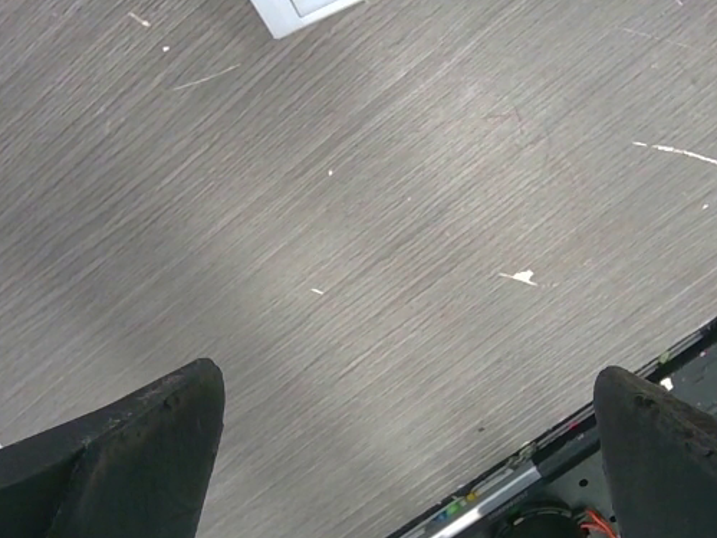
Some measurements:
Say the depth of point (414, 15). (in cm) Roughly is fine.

32

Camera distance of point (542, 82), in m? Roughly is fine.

0.33

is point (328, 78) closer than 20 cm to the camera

No

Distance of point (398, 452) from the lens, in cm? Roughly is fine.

40

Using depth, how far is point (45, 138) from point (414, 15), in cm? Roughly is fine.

20

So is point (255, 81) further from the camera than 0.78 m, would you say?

No

